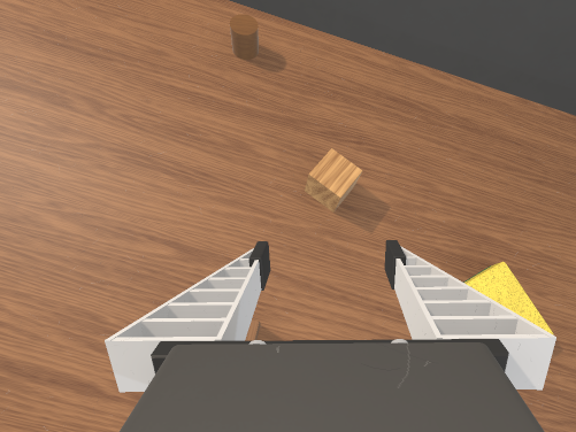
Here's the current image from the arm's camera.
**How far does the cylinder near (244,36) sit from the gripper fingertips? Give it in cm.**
36.4 cm

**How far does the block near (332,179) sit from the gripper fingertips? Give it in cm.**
20.8 cm

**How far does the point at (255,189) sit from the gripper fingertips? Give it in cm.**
24.7 cm

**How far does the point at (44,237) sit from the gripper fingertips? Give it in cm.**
32.6 cm

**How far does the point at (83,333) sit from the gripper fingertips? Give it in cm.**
28.2 cm

